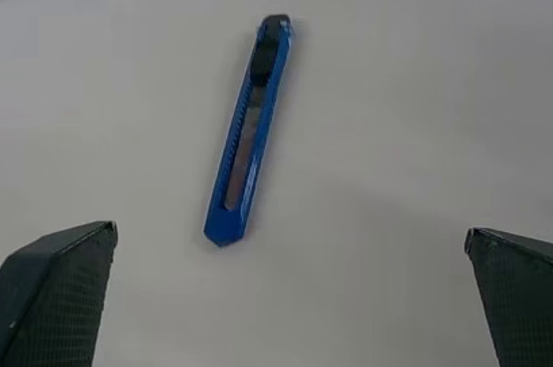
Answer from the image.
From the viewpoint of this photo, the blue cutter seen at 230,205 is 19 cm away.
